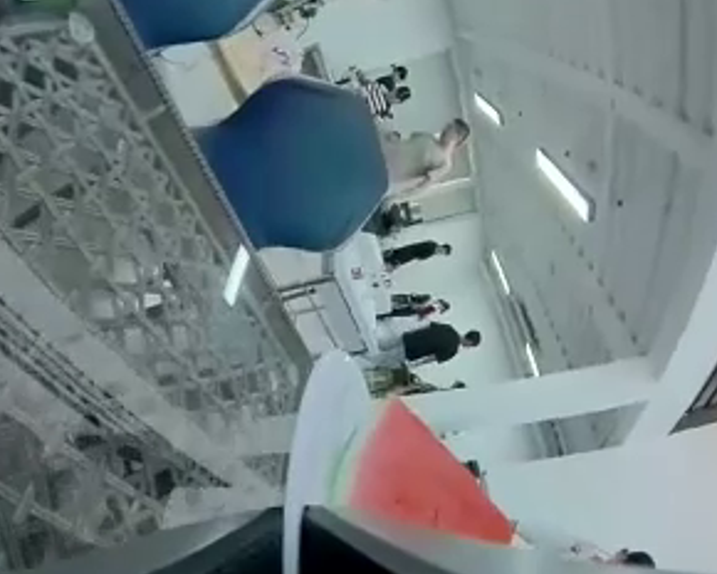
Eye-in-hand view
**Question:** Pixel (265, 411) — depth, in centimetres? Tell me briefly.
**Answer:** It's 43.4 centimeters away.

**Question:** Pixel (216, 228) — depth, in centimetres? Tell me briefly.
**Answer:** It's 41.4 centimeters away.

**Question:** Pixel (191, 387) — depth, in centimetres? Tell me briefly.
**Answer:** It's 31.2 centimeters away.

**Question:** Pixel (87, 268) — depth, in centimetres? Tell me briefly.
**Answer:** It's 22.4 centimeters away.

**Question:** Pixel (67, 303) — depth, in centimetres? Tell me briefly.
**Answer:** It's 19.9 centimeters away.

